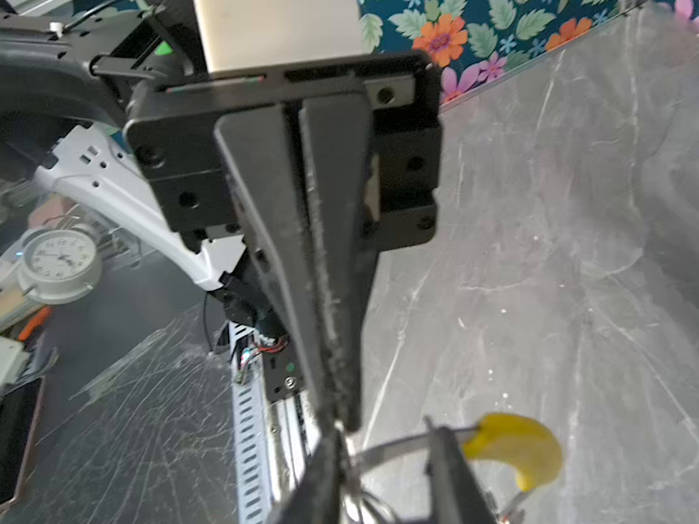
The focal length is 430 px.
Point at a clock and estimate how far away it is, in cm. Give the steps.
Position in the image: (59, 264)
Edges: (59, 230), (59, 303)
Size in the image = 303 - 230 = 73 px
True size ≈ 11.6 cm
Depth = focal length × true size / size in the image = 430 × 11.6 / 73 = 68.3 cm
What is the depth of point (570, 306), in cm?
49.4
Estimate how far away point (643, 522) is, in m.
0.366
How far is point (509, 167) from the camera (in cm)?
64.6
